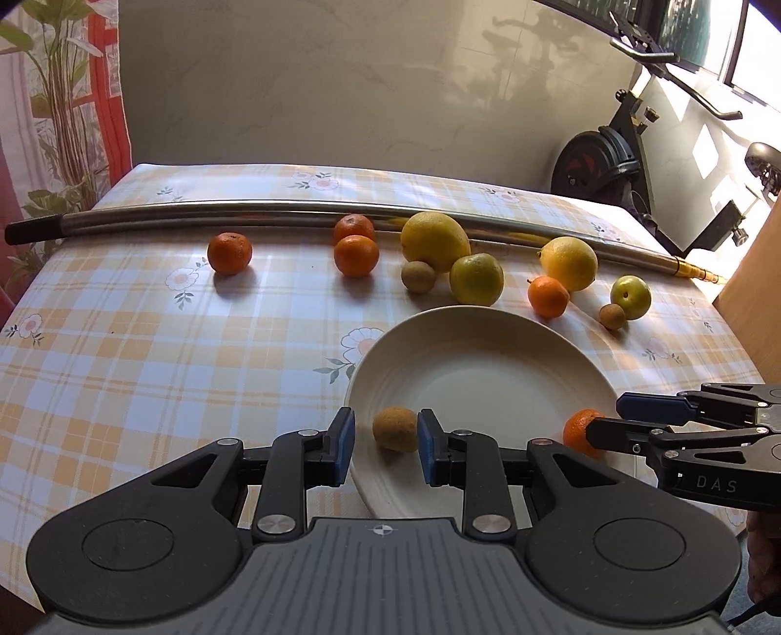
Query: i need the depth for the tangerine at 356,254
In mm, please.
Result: 297 mm
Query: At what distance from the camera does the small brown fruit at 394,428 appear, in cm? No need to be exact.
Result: 19 cm
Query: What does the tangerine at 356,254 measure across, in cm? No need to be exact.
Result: 4 cm
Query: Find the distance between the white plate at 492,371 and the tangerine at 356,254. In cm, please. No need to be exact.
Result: 14 cm
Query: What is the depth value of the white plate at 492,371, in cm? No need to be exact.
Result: 26 cm
